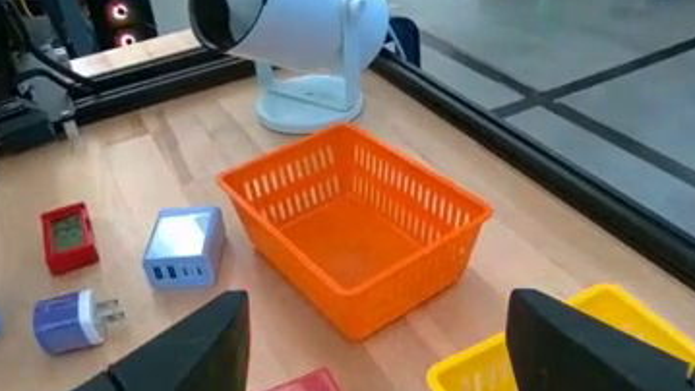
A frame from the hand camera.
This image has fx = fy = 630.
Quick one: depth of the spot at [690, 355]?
About 28.4 centimetres.
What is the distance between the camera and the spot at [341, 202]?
About 48.5 centimetres.
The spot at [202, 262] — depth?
About 40.9 centimetres.
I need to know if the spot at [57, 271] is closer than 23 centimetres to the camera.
Nope.
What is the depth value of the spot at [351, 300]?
About 34.3 centimetres.
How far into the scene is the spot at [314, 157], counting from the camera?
About 46.8 centimetres.
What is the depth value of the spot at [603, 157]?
About 201.0 centimetres.
